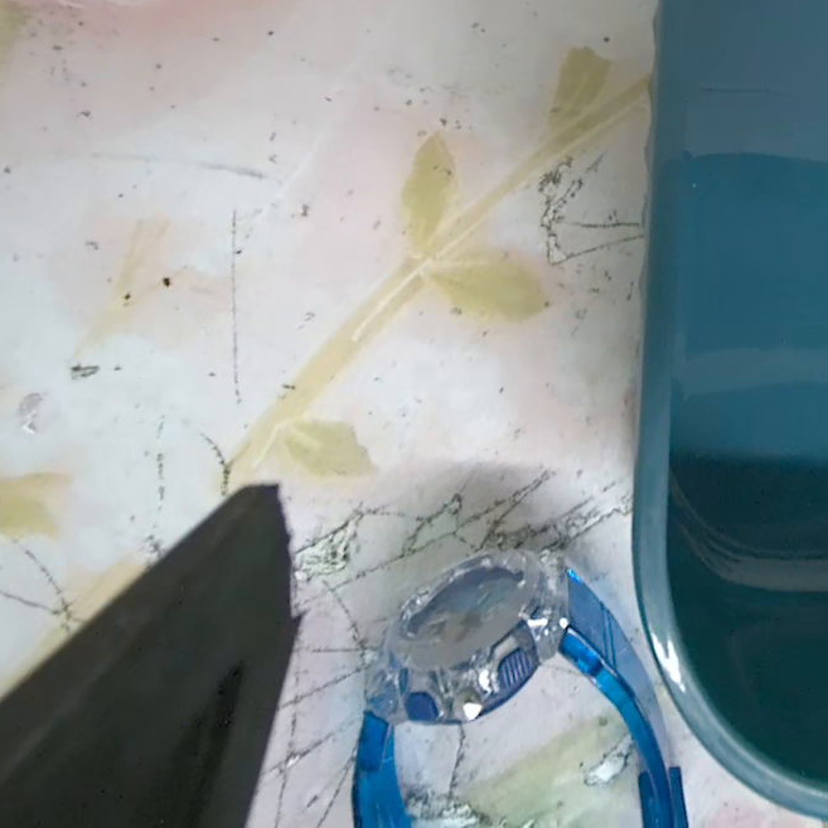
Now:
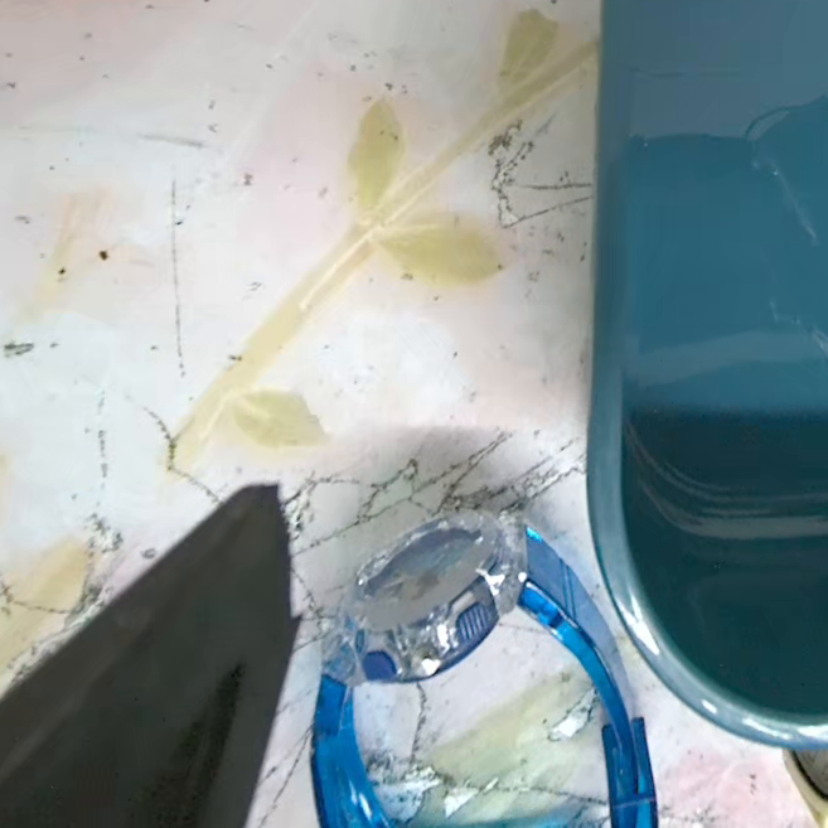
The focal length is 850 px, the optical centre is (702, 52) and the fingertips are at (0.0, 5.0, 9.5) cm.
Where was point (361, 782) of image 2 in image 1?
[400, 817]
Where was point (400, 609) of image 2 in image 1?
[443, 650]
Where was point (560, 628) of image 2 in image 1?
[599, 676]
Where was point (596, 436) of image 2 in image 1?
[641, 473]
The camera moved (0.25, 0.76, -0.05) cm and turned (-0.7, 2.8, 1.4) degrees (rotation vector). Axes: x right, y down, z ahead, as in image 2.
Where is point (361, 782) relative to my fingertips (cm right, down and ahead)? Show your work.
Same point in image 1: (400, 817)
Lens distortion: small
With the camera's turn undone = (400, 817) rotated by (0.7, -2.8, -1.4) degrees = (375, 820)
Disparity in y = 820 - 782 = 38 px
Pixels from centre = 820 - 52 = 768 px
Depth = (focal length * move down - pixels from centre * move ahead) / disparity = (850 * 0.76 - 768 * (-0.05)) / 38 = (646 - (-38.4)) / 38 = 684.4 / 38 = 18.0 cm
Right of the camera: about -7.2 cm
Down from the camera: about 14.5 cm
From the fingertips = (right, down, depth) - fingertips = (-7.2, 14.5, 18.0) - (0.0, 5.0, 9.5) = (-7.2, 9.5, 8.5) cm
Would closing now pinch that exact spot? no
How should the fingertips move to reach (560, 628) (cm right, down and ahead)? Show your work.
Same point in image 1: (599, 676)
Lens distortion: small
With the camera's turn undone = (599, 676) rotated by (0.7, -2.8, -1.4) degrees = (573, 667)
Disparity in y = 667 - 628 = 39 px
Pixels from centre = 667 - 52 = 615 px
Depth = (focal length * move down - pixels from centre * move ahead) / disparity = (850 * 0.76 - 615 * (-0.05)) / 39 = (646 - (-30.75)) / 39 = 676.75 / 39 = 17.4 cm
Right of the camera: about -2.9 cm
Down from the camera: about 11.1 cm
From the fingertips = (right, down, depth) - fingertips = (-2.9, 11.1, 17.4) - (0.0, 5.0, 9.5) = (-2.9, 6.1, 7.9) cm
Would closing now pinch that exact spot? no
